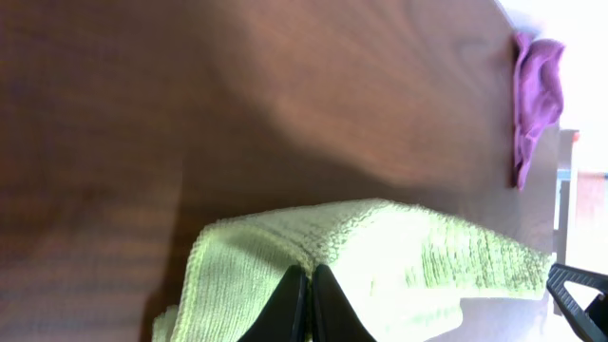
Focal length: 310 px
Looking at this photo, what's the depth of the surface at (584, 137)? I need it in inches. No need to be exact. 44 in
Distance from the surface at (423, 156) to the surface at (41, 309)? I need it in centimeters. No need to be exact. 27 cm
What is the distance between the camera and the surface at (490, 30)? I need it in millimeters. 403 mm
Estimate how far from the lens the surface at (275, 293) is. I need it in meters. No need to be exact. 0.07 m
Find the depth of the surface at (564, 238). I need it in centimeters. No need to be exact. 101 cm
